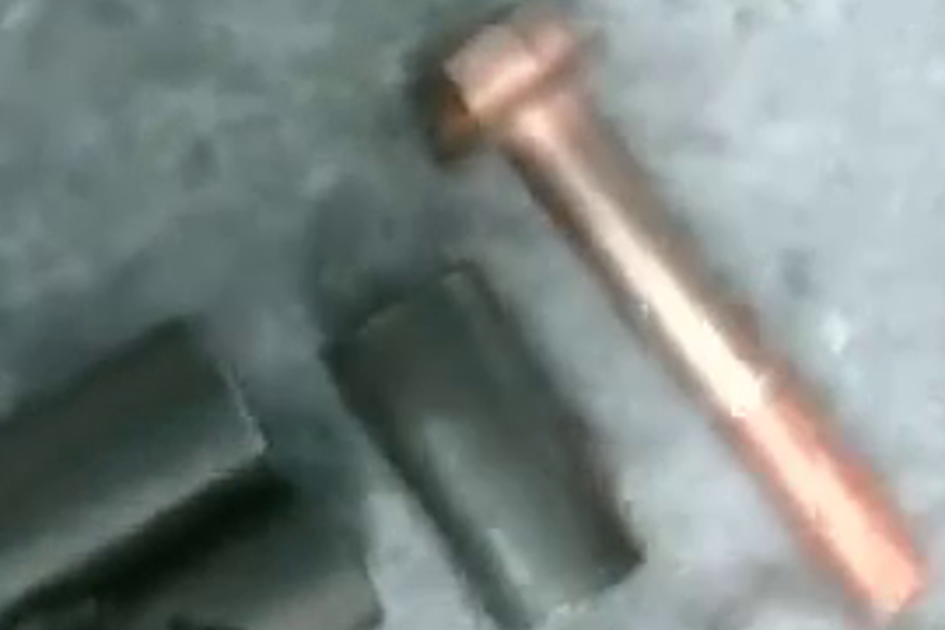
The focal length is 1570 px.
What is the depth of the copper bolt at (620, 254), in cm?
17.2
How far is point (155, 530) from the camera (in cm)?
14.7
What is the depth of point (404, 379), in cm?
15.3
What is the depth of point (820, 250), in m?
0.173
